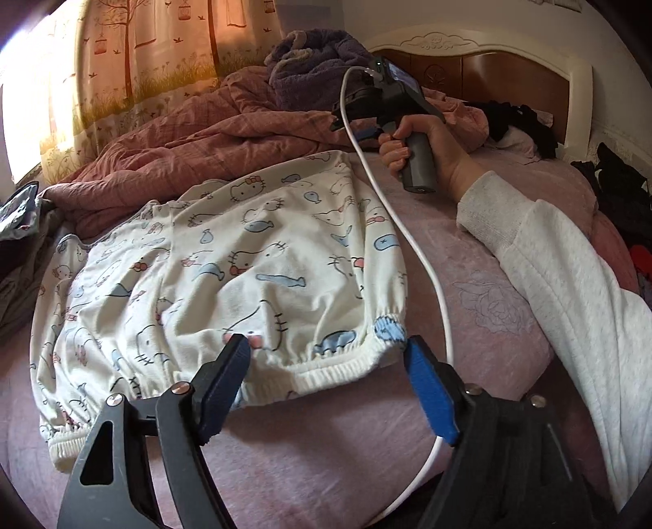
1. Now find how far the surface at (498, 160) is from the surface at (499, 94).
Approx. 571 mm.
2. From the surface at (521, 198), how far is the surface at (503, 284)?
Approx. 79 mm.
3. Depth of the surface at (503, 284) from the viewer?
Approx. 158 mm.
4. Work out whether the surface at (127, 394) or the surface at (499, 94) is the more distant one.
The surface at (499, 94).
5. Depth order question: does the surface at (285, 59) come after the surface at (521, 198) going away from the camera?
Yes.
